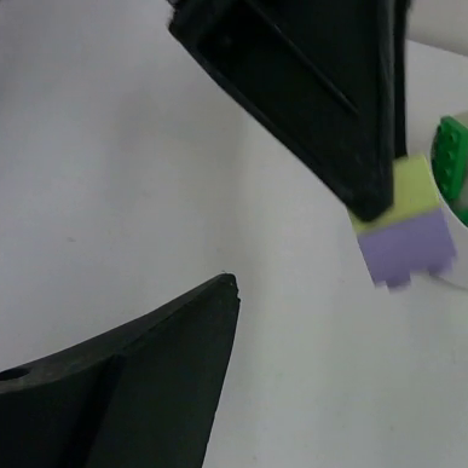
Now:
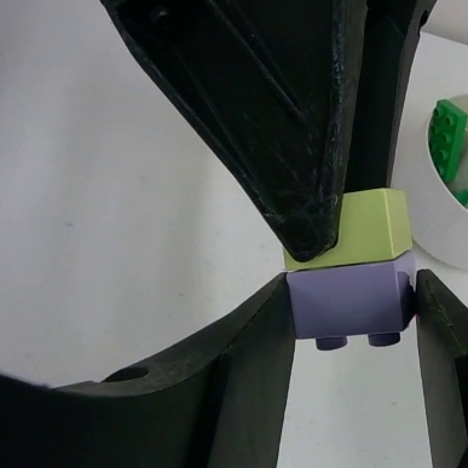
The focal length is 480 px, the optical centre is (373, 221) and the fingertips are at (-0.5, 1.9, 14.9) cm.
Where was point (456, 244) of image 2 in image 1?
[459, 265]
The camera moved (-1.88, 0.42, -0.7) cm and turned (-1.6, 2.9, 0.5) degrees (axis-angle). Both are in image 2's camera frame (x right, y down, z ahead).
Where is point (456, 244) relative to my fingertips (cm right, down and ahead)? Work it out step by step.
Same point in image 1: (459, 265)
Lens distortion: small
Without the rotation = (459, 265) rotated by (1.6, -2.9, -0.5) degrees = (434, 251)
Shift in x = 434 − 456 = -22 px
Pixels from centre = 434 − 373 = 61 px
Depth = (focal length × move right − pixels from centre × move ahead) ÷ shift = (480 × (-1.88) − 61 × (-0.7)) ÷ (-22) = (-902.4 − (-42.7)) ÷ (-22) = -859.7 ÷ (-22) = 39.1 cm
Right of the camera = (x − centre x) × depth ÷ focal length = (456 − 373) × 39.1 ÷ 480 = 6.8 cm
Down from the camera = (y − centre y) × depth ÷ focal length = (244 − 221) × 39.1 ÷ 480 = 1.9 cm
From the fingertips = (right, down, depth) − fingertips = (6.8, 1.9, 39.1) − (-0.5, 1.9, 14.9) = (7.3, 0.0, 24.2) cm
Is that point where the fingertips would close? no
